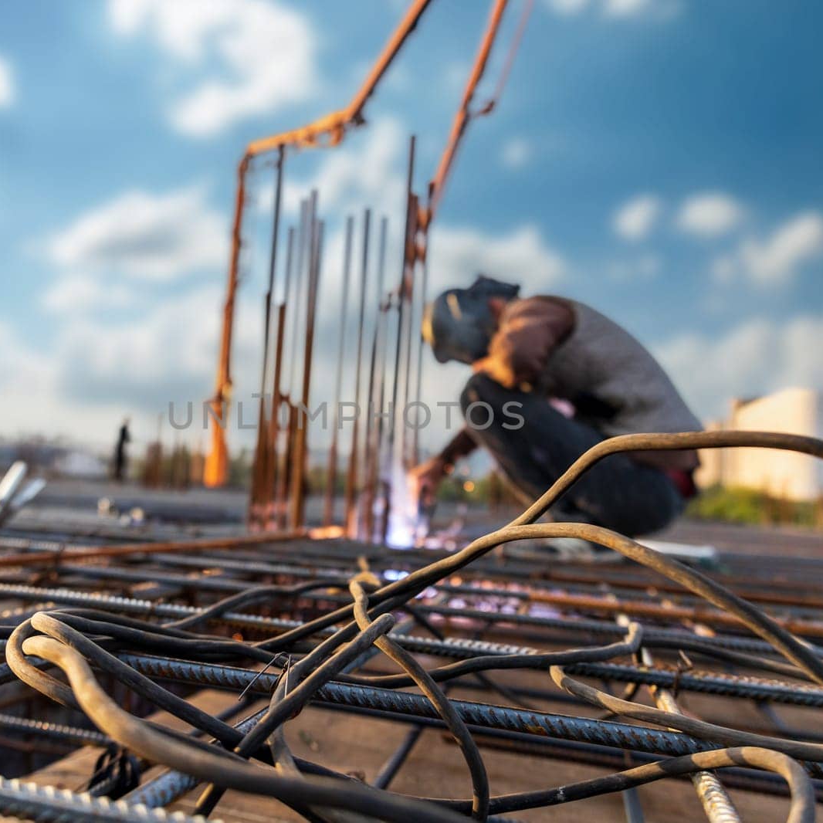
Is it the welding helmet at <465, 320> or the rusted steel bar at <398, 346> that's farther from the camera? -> the rusted steel bar
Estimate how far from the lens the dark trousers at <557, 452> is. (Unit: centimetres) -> 224.3 cm
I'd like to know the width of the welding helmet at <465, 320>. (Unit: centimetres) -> 21.1 cm
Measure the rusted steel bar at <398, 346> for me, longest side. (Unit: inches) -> 61.3 in
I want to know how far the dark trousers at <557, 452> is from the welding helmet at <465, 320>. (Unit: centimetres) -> 48.4 cm
